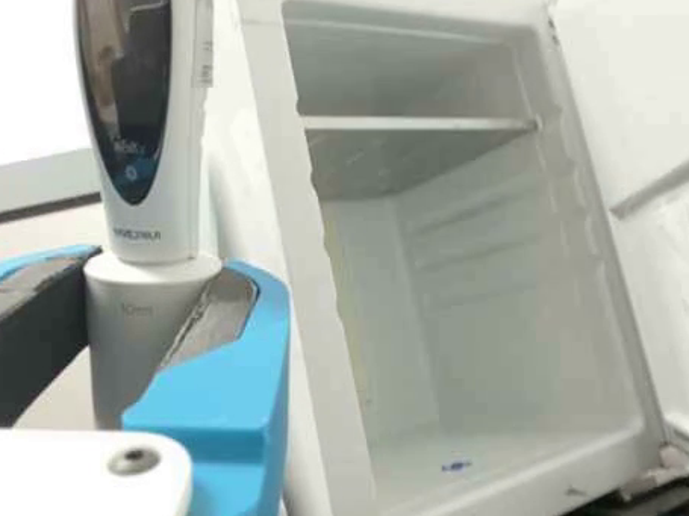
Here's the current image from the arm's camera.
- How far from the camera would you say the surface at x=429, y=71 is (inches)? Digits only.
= 25.0
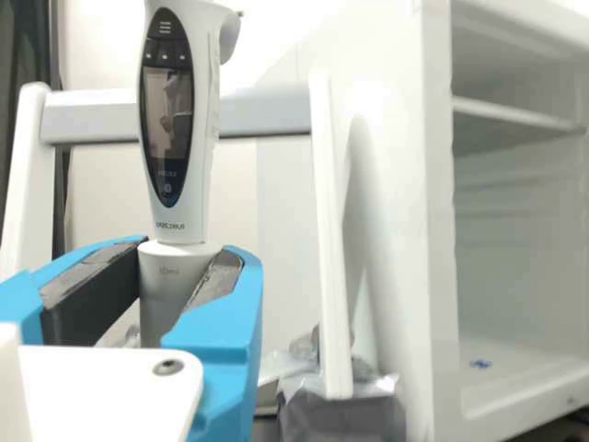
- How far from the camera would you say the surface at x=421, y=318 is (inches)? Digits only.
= 13.2
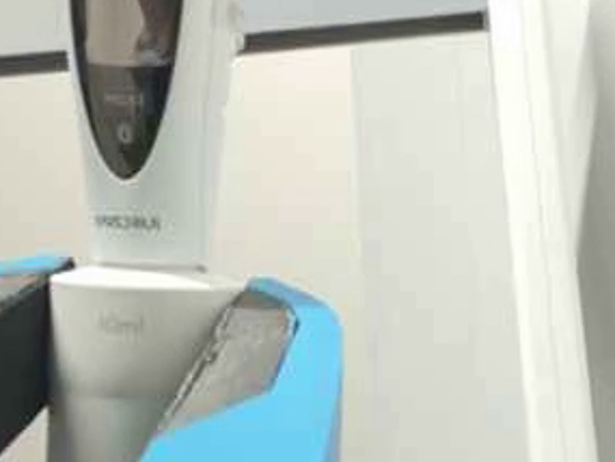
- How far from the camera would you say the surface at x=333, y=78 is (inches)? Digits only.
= 44.4
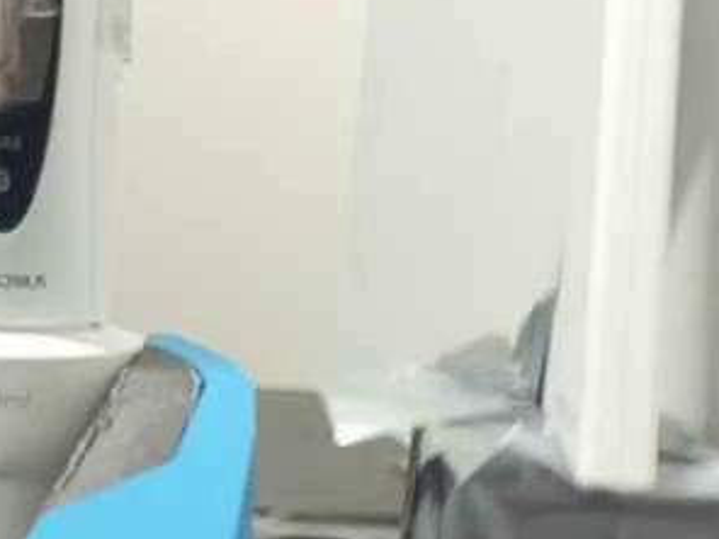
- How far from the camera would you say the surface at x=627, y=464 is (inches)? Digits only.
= 11.1
